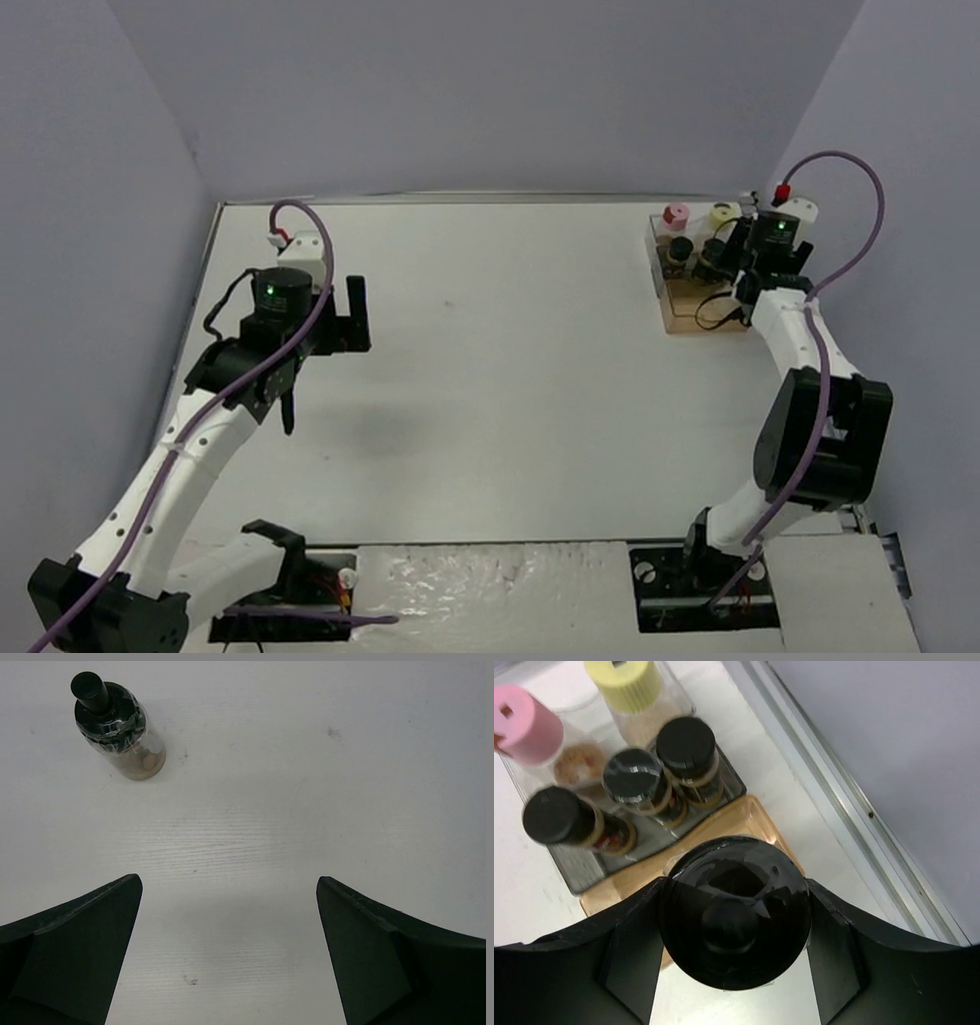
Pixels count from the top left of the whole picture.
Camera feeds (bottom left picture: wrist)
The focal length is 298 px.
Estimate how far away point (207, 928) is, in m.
0.351
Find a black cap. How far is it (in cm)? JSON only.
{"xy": [91, 691], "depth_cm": 22.8}
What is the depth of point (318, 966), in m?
0.353
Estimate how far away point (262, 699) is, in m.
0.383
